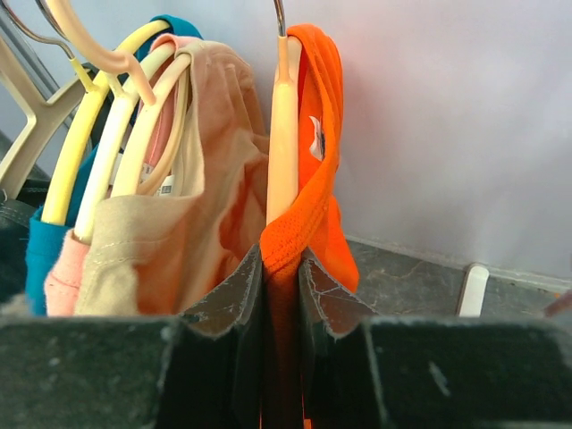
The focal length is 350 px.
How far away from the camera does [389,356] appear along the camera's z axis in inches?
1.28

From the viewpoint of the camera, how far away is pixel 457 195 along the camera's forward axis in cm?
47.8

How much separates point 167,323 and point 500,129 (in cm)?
43.4

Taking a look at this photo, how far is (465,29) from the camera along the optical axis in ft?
1.011

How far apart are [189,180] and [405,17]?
0.246 m

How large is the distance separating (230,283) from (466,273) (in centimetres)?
59.7

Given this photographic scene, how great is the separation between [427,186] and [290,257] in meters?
0.417

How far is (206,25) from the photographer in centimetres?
41.3

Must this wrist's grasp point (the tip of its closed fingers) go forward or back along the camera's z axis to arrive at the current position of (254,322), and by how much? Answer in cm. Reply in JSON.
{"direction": "back", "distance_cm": 7.0}

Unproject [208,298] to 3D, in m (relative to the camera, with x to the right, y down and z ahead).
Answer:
(-0.020, 0.021, 0.089)

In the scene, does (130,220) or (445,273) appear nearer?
(130,220)

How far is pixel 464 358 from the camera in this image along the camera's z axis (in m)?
0.032

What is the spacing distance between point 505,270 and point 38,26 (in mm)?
861

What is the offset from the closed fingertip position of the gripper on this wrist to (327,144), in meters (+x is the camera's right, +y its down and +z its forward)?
(0.022, -0.051, 0.017)

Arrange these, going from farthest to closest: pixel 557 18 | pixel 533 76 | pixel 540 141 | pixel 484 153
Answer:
pixel 484 153
pixel 540 141
pixel 533 76
pixel 557 18

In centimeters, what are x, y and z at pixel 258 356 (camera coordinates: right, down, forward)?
(-0.7, 3.6, 8.8)

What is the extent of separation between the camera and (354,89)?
398mm

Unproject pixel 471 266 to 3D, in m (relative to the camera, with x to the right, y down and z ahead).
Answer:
(0.316, 0.087, 0.590)

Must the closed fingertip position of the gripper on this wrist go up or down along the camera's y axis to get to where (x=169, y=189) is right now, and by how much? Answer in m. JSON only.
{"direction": "up", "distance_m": 0.035}

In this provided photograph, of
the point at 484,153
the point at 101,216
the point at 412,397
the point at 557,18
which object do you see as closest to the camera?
the point at 412,397

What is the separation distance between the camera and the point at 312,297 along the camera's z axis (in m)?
0.090

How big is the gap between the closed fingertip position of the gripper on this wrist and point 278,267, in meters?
0.034

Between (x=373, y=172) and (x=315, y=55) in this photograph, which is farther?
(x=373, y=172)

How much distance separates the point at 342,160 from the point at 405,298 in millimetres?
264

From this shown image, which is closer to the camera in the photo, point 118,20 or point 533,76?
point 533,76

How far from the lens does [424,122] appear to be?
0.400m

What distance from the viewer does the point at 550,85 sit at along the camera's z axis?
32.4 centimetres
